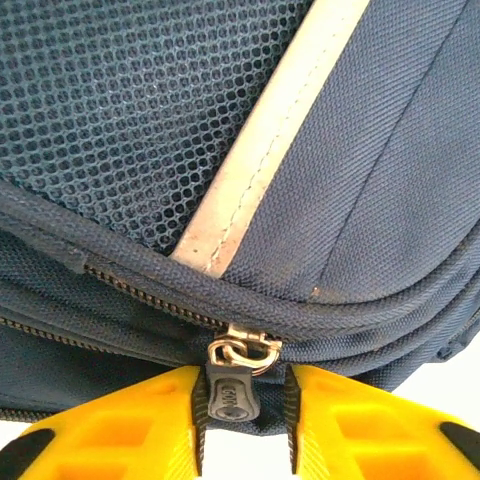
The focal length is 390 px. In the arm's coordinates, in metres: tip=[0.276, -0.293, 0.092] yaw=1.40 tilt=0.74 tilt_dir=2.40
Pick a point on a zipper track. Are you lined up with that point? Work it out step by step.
Zipper track: at (135, 290)
Going straight down, the gripper lands at: (247, 383)
Gap right in the image ≈ -0.028 m
Gap up in the image ≈ 0.023 m
Image right, in the arm's axes = (cos(yaw), sin(yaw)) = (cos(1.40), sin(1.40)) = (0.170, 0.985)
Image up, in the arm's axes = (-sin(yaw), cos(yaw)) = (-0.985, 0.170)
Move = gap right · image right + gap up · image up = -0.028 · (0.170, 0.985) + 0.023 · (-0.985, 0.170) = (-0.027, -0.024) m
New position = tip + move = (0.276, -0.293) + (-0.027, -0.024) = (0.249, -0.317) m
Length of the move = √((-0.027)² + (-0.024)²) = 0.036 m
Lined up (within 0.02 m)? 0.036 ≥ 0.02, so no
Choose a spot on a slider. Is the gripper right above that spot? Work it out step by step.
Slider: at (242, 348)
Going straight down, the gripper lands at: (247, 383)
Gap right in the image ≈ -0.005 m
Gap up in the image ≈ 0.009 m
Image right, in the arm's axes = (cos(yaw), sin(yaw)) = (cos(1.40), sin(1.40)) = (0.170, 0.985)
Image up, in the arm's axes = (-sin(yaw), cos(yaw)) = (-0.985, 0.170)
Move = gap right · image right + gap up · image up = -0.005 · (0.170, 0.985) + 0.009 · (-0.985, 0.170) = (-0.010, -0.003) m
New position = tip + move = (0.276, -0.293) + (-0.010, -0.003) = (0.266, -0.296) m
Length of the move = √((-0.010)² + (-0.003)²) = 0.010 m
Lined up (within 0.02 m)? 0.010 < 0.02, so yes
